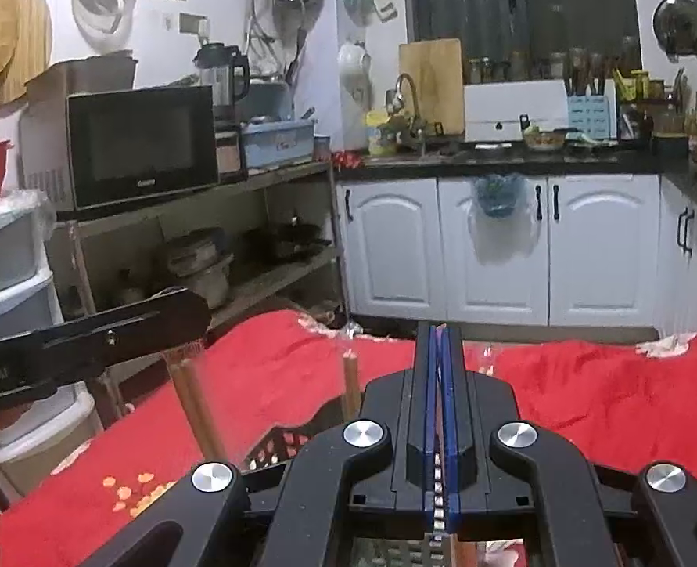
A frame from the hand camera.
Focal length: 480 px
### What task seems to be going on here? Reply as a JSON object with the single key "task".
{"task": "handling wooden sticks at a dark plastic basket"}

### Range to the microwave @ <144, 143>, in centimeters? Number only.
105

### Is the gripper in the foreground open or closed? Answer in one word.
Closed

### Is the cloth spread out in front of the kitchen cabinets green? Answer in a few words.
No, it's red.

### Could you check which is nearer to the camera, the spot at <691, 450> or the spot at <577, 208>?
spot at <691, 450>

